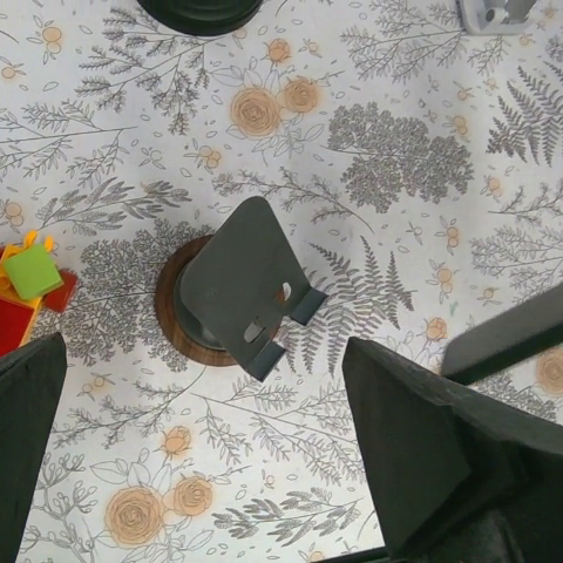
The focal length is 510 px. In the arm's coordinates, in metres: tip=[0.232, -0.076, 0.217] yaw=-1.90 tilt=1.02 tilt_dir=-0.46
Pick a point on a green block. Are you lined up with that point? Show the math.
Green block: pixel (29, 266)
Where the gripper would land if lowered vertically: (143, 352)
Error right in the image ≈ -0.070 m
Error up in the image ≈ 0.048 m
Image right, in the arm's axes = (cos(yaw), sin(yaw)) = (cos(-1.90), sin(-1.90)) = (-0.323, -0.946)
Image up, in the arm's axes = (-sin(yaw), cos(yaw)) = (0.946, -0.323)
Move = error right × image right + error up × image up = -0.070 × (-0.323, -0.946) + 0.048 × (0.946, -0.323) = (0.068, 0.051) m
Goal = tip + move = (0.232, -0.076) + (0.068, 0.051) = (0.300, -0.025) m
Distance to move = √(0.068² + 0.051²) = 0.085 m
Lined up (within 0.02 m)? 0.085 ≥ 0.02, so no
